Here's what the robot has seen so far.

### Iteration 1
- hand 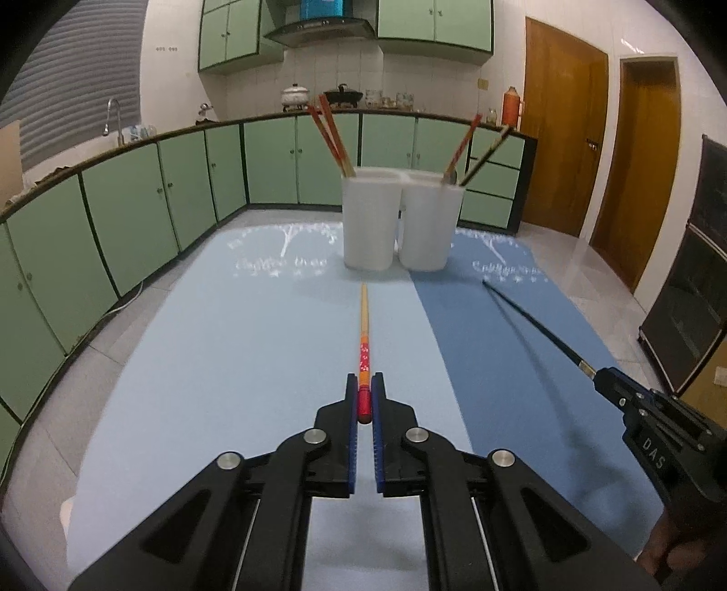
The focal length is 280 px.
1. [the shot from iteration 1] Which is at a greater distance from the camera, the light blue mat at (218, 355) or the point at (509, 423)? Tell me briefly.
That's the light blue mat at (218, 355).
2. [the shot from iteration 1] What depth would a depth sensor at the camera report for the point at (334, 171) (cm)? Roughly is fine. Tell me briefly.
About 181 centimeters from the camera.

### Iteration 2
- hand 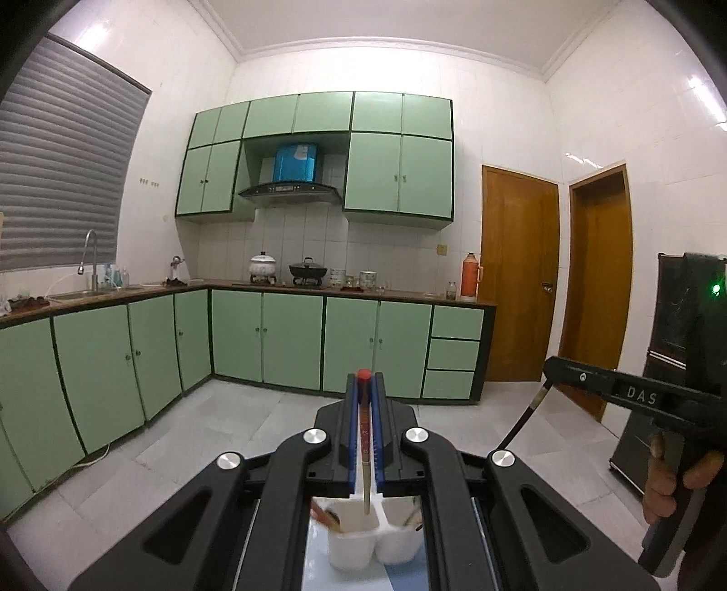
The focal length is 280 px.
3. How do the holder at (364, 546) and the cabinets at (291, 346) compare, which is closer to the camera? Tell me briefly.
The closer one is the holder.
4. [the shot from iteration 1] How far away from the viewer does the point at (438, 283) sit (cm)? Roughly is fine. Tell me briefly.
35 centimeters, roughly.
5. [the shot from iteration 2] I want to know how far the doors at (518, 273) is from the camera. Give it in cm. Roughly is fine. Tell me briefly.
About 231 centimeters from the camera.
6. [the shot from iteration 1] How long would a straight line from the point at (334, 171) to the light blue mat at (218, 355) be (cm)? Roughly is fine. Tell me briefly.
Estimated: 188 centimeters.
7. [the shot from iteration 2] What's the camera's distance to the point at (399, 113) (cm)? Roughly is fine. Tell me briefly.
The point at (399, 113) sits about 174 centimeters away.
